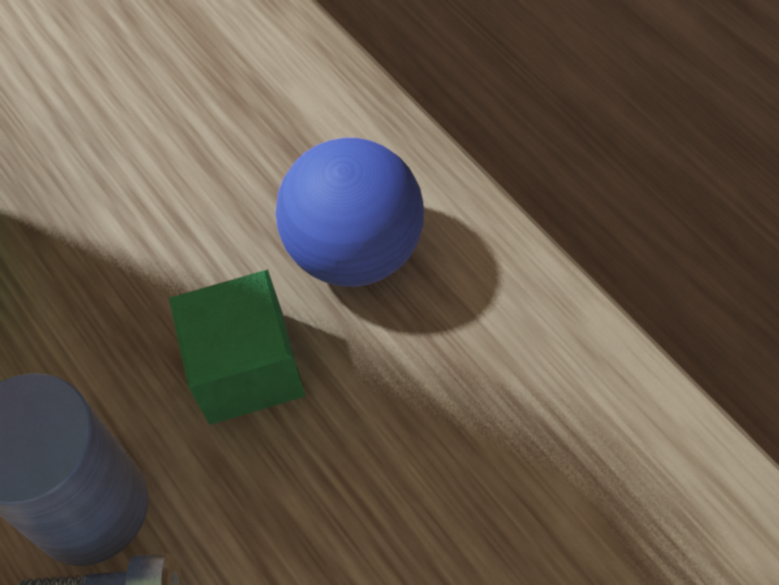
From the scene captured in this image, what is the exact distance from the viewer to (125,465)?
281 millimetres

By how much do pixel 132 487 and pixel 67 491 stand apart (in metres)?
0.032

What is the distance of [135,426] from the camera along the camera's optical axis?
310 millimetres

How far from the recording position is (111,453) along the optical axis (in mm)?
270

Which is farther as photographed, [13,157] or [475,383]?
[13,157]

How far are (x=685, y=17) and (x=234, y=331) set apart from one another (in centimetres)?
44.7

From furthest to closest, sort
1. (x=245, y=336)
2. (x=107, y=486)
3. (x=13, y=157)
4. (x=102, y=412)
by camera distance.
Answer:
1. (x=13, y=157)
2. (x=102, y=412)
3. (x=245, y=336)
4. (x=107, y=486)

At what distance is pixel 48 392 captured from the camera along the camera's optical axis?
10.29 inches

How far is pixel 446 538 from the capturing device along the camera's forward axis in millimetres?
290

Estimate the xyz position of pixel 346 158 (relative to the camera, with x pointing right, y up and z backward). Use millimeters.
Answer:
(-11, 34, -298)

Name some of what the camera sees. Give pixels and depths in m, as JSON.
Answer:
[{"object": "cube", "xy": [236, 347], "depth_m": 0.289}]

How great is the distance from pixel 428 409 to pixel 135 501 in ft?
0.256

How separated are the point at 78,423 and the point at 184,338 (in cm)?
4.2

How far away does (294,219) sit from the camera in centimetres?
29.9

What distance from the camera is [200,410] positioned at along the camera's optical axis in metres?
0.311

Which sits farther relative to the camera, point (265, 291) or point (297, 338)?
point (297, 338)

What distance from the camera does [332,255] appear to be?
0.298 meters

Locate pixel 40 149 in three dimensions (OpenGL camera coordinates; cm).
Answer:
(-10.7, 4.3, -35.6)
